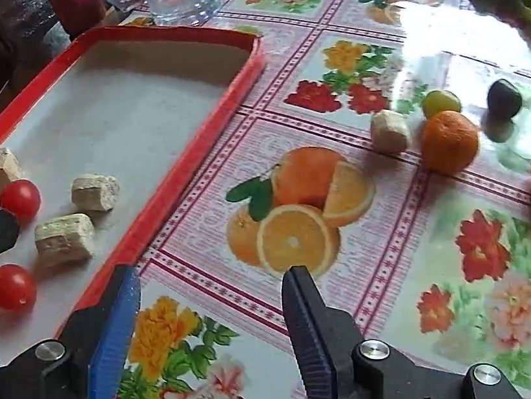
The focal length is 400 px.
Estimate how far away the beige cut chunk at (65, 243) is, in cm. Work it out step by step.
True span ≈ 2.7 cm
Edges: (61, 217), (69, 261)
Apparent span = √((69 - 61)² + (261 - 217)²) = 45 px
Depth = focal length × true span / apparent span = 400 × 2.7 / 45 = 24.0 cm
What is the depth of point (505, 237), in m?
0.169
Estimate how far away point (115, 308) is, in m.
0.095
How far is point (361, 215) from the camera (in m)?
0.206
